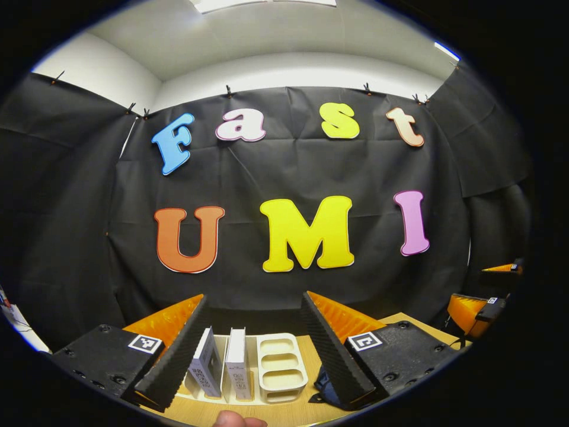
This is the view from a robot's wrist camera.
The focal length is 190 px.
1. Find the distance between the surface at [184, 97] and the camera. No need to be exact. Don't use digits.
Thirty inches
2. Find the distance between the surface at [128, 287] and the camera. No need to be exact. Don't use digits.
Twenty-two inches
3. Find the distance between the surface at [402, 251] and the camera. No need to be exact. Don't use digits.
Twenty-four inches
4. Find the distance between the surface at [361, 142] and the camera. No need to be exact. Don't use digits.
Twenty-seven inches
5. Find the distance between the surface at [188, 149] and the camera. No need to be exact. Don't use digits.
Twenty-six inches
